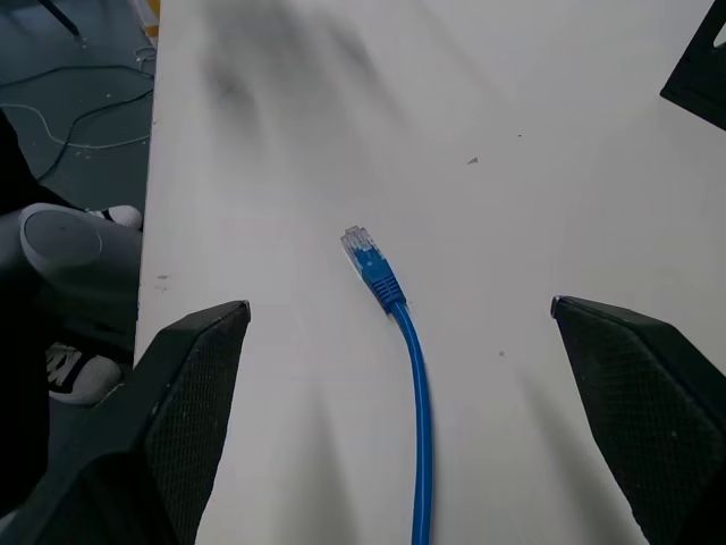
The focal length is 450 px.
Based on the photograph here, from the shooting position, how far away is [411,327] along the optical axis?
17.1 cm

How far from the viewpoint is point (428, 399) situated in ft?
0.511

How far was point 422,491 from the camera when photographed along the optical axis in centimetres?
13.9

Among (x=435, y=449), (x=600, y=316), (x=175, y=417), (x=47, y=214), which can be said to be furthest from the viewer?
(x=47, y=214)

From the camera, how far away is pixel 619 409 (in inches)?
3.03

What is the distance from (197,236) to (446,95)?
6.27 inches

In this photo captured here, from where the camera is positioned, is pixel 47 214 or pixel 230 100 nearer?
pixel 230 100

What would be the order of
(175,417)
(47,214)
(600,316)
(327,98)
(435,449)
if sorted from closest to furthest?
(175,417) → (600,316) → (435,449) → (327,98) → (47,214)

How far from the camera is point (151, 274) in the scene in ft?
0.657

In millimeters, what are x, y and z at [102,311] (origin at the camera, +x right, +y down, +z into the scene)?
(-220, 34, 382)

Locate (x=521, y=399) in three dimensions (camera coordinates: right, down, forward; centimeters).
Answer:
(5.7, 4.4, 15.6)

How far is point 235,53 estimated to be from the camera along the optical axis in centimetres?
28.8

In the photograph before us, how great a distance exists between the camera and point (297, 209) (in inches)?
8.48

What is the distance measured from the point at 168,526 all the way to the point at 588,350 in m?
0.079

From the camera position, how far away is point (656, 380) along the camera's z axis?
0.067 m

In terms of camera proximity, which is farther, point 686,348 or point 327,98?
point 327,98

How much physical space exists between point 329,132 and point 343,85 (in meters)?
0.042

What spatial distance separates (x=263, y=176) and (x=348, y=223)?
0.056 meters

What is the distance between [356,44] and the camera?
28.9 centimetres

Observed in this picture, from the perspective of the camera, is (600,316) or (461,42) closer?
(600,316)

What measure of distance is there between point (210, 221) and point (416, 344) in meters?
0.116

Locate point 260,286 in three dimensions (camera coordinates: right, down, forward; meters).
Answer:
(-0.042, 0.006, 0.192)

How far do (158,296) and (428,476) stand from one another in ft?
0.435
